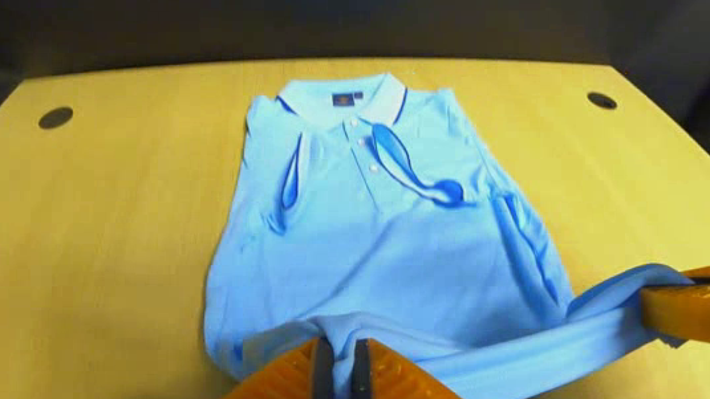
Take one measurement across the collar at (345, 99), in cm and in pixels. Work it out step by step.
Physical span ≈ 16.7 cm
Edge pixels: (279, 101), (405, 99)
Apparent span = √((405 - 279)² + (101 - 99)²) = 126 px
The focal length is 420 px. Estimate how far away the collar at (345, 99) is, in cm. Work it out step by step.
Depth = focal length · physical span / apparent span = 420 · 16.7 / 126 = 55.7 cm
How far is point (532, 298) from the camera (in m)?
0.318
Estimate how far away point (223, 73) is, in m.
0.601
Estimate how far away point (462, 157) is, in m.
0.469
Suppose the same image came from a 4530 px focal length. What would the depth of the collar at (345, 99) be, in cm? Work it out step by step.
Depth = focal length · physical span / apparent span = 4530 · 16.7 / 126 = 600.4 cm
